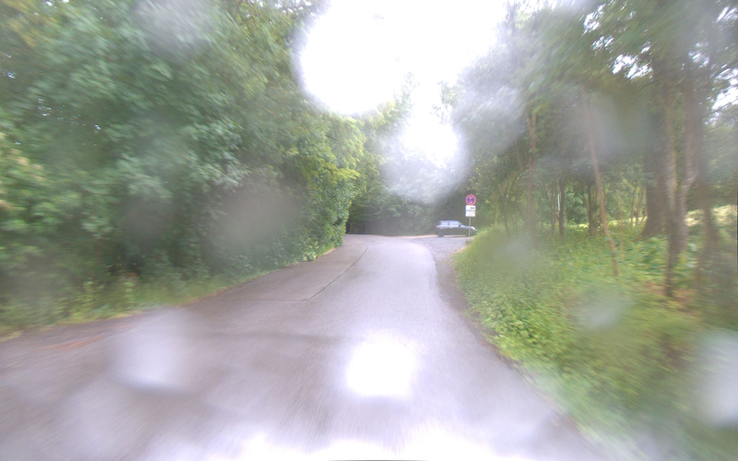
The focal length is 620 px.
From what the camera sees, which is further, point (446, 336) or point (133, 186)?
point (133, 186)

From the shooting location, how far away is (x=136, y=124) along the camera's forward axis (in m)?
11.7

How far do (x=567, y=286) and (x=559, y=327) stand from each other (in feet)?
8.23

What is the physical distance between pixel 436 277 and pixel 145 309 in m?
10.0

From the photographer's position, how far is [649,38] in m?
4.48

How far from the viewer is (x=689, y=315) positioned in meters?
7.40

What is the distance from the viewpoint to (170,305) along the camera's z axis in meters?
12.3

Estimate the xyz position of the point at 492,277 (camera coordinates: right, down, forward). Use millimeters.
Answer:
(3050, 1247, 16046)

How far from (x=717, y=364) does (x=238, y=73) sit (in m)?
10.5

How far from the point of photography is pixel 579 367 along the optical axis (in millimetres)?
8061

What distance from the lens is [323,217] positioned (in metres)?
30.4

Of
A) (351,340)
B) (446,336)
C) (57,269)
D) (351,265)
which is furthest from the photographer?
(351,265)

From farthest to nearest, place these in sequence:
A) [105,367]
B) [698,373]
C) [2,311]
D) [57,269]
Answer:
[57,269]
[2,311]
[105,367]
[698,373]

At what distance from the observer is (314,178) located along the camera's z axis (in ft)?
81.0

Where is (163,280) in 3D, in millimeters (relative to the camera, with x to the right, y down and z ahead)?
(-4533, 1101, 13290)

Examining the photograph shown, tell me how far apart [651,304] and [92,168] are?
989cm

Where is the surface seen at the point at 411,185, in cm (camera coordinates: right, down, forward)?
(419, -447, 7093)

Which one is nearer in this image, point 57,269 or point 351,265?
point 57,269

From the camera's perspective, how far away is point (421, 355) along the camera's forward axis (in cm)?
798

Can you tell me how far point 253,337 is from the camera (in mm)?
9136

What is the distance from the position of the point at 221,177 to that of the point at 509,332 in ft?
20.0

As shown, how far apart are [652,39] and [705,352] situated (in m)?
3.17

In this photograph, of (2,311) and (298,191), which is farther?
(298,191)
